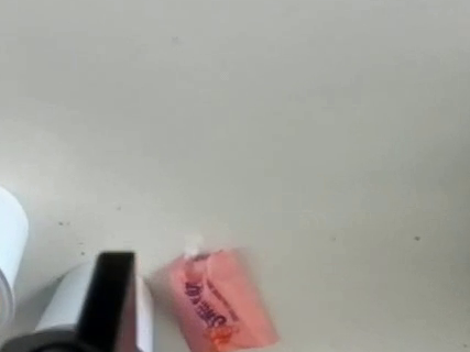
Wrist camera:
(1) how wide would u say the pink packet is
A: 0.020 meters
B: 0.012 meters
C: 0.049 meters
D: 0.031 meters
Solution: D
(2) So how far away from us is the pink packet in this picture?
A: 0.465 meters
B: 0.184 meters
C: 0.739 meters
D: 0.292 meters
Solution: D
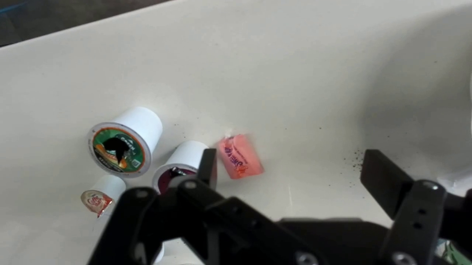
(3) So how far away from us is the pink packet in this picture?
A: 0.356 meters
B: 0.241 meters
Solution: B
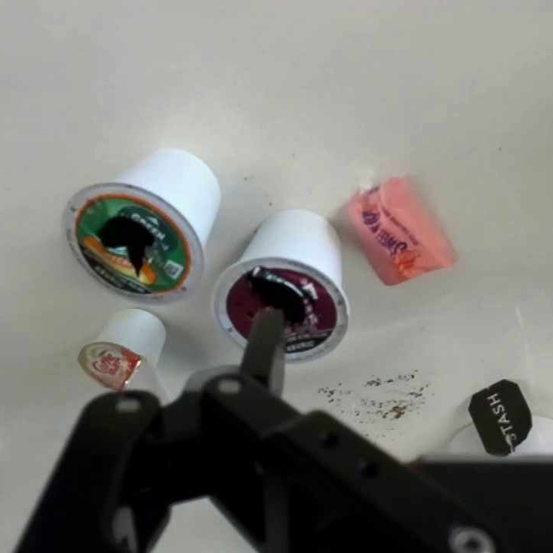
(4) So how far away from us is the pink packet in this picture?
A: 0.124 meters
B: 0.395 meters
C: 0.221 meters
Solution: C
